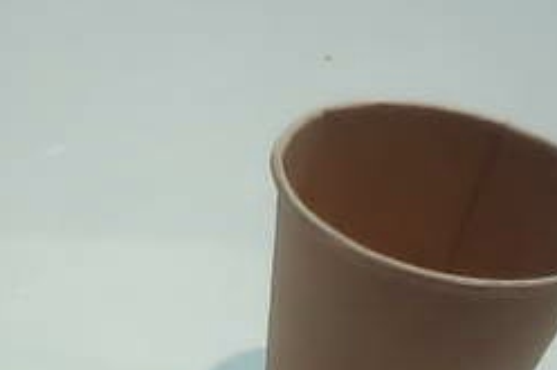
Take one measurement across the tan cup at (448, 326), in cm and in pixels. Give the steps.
Real size ≈ 6.2 cm
Endpoints: (270, 319), (555, 331)
Size in the image = √((555 − 270)² + (331 − 319)²) = 285 px
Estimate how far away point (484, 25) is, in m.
0.541
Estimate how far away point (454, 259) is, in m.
0.262
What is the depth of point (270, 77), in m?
0.472
